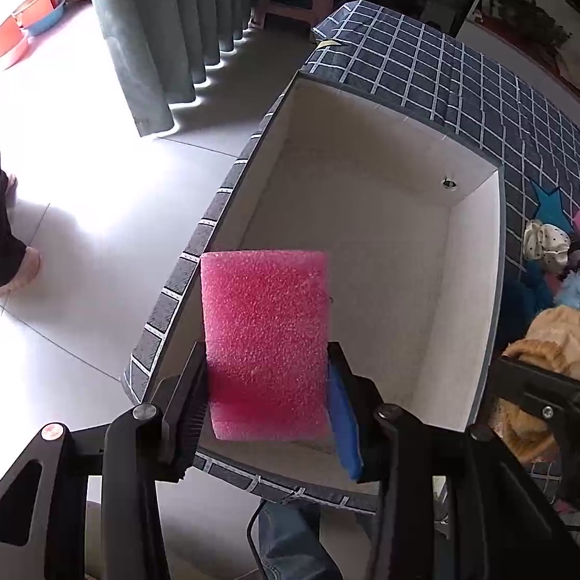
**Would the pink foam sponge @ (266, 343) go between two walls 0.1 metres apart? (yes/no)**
yes

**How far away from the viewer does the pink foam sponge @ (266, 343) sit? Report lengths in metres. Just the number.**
0.103

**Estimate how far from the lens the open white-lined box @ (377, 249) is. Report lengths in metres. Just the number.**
0.288

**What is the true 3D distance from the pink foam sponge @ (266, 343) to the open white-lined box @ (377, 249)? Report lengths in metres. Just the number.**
0.218

